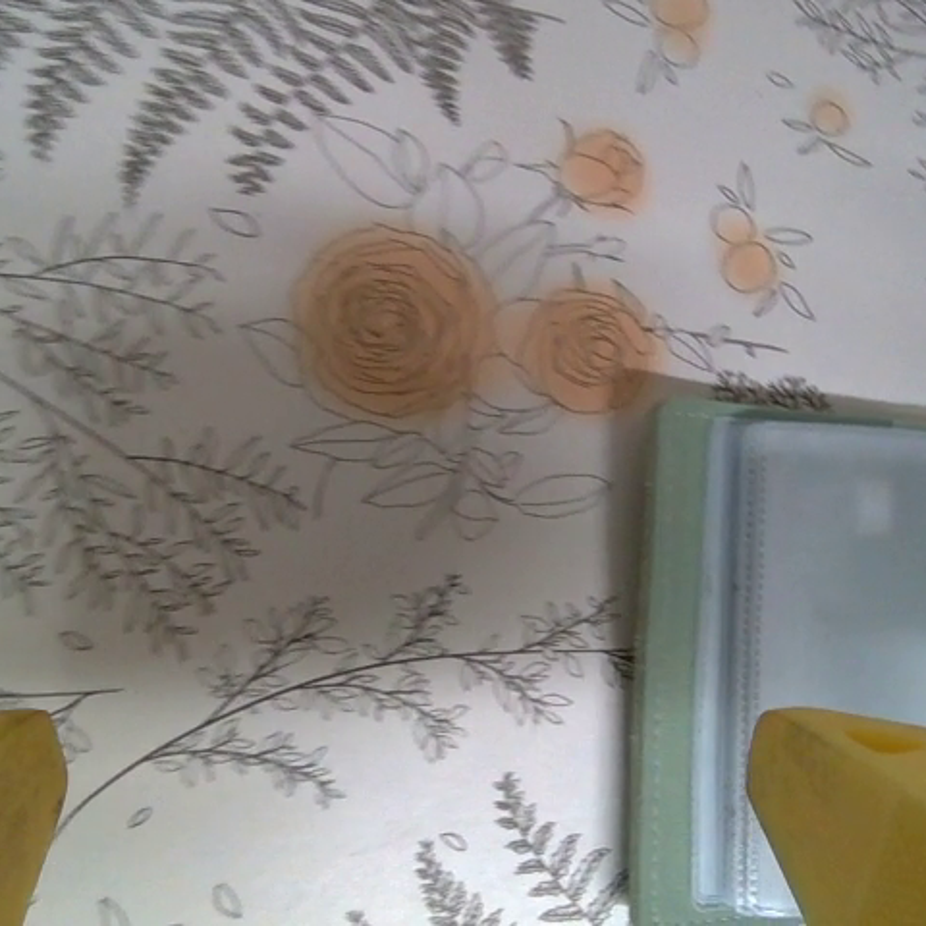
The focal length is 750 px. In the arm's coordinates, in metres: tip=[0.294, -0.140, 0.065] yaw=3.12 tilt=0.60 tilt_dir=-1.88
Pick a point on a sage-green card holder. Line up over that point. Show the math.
Sage-green card holder: pixel (809, 579)
Where the gripper would land: (381, 675)
Offset right in the picture: about 0.086 m
Offset up in the picture: about 0.017 m
Picture right, in the arm's axes = (cos(yaw), sin(yaw)) = (cos(3.12), sin(3.12)) = (-1.000, 0.022)
Picture up, in the arm's axes = (-sin(yaw), cos(yaw)) = (-0.022, -1.000)
Move = offset right * picture right + offset up * picture up = 0.086 * (-1.000, 0.022) + 0.017 * (-0.022, -1.000) = (-0.086, -0.015) m
Target = tip + move = (0.294, -0.140) + (-0.086, -0.015) = (0.208, -0.155) m
Length of the move = sqrt((-0.086)^2 + (-0.015)^2) = 0.087 m
Lined up already (within 0.02 m)? 0.087 >= 0.02, so no
